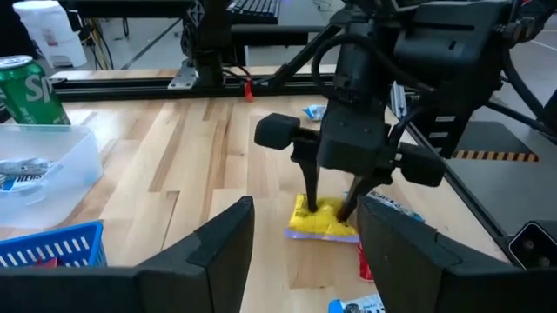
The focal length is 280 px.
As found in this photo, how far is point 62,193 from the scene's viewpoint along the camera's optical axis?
0.319 meters

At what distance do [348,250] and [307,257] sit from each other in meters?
0.045

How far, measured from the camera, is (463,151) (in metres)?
1.876

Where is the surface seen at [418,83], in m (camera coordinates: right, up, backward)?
(0.106, 0.059, -0.216)

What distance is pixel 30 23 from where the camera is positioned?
112.33 inches

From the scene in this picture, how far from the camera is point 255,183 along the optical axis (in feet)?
1.250

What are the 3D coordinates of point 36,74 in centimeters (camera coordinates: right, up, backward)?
(-36.5, 12.7, -41.6)

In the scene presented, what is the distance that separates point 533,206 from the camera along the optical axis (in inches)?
59.42

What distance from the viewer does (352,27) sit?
0.245 metres

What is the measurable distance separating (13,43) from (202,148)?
14.125 feet

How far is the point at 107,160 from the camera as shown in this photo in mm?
420

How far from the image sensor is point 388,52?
23.4 centimetres

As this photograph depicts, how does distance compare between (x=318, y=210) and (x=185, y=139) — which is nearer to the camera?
(x=318, y=210)

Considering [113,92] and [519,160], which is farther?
[519,160]

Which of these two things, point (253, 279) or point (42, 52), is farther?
point (42, 52)

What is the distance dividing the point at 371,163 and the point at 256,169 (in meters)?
0.211

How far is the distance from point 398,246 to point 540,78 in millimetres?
3361

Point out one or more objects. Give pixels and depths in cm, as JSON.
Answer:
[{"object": "yellow pack", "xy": [322, 221], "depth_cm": 30.8}]
